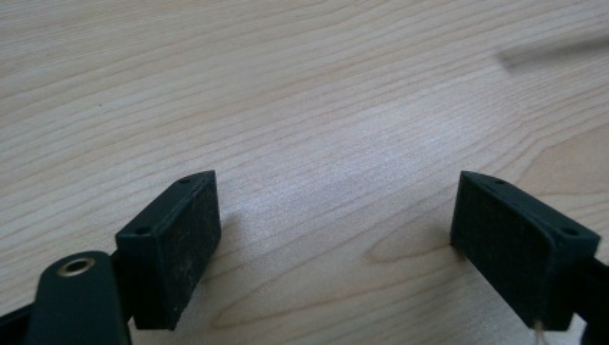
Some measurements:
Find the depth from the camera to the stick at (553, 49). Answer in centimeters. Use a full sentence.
The range from the camera to the stick at (553, 49) is 14.6 cm.
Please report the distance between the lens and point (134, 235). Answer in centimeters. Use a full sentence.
Looking through the camera, point (134, 235) is about 6.1 cm away.
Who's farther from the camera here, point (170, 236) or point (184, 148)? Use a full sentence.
From the camera's viewpoint, the farther of point (170, 236) and point (184, 148) is point (184, 148).
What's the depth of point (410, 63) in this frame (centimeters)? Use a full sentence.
Point (410, 63) is at a depth of 14.3 cm.
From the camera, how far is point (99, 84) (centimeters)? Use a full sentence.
The distance between the lens and point (99, 84) is 13.7 cm.
